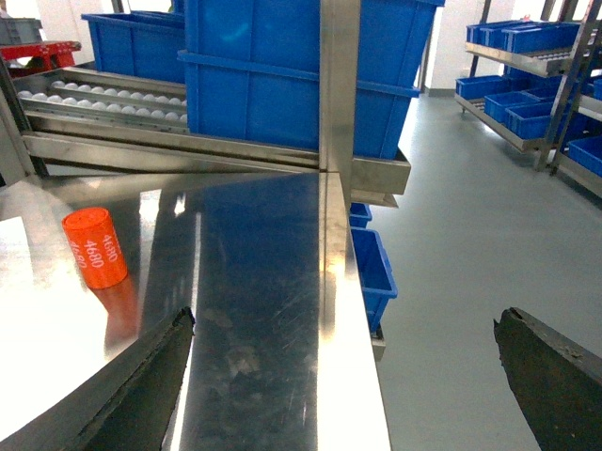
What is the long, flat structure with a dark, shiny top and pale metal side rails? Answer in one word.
Conveyor

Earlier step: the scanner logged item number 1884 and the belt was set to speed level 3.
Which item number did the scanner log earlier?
Item number 1884

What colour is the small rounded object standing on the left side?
Orange-red

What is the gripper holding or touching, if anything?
The gripper is not holding anything.

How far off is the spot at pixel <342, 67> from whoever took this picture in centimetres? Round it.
63 cm.

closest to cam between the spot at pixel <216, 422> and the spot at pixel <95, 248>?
The spot at pixel <216, 422>.

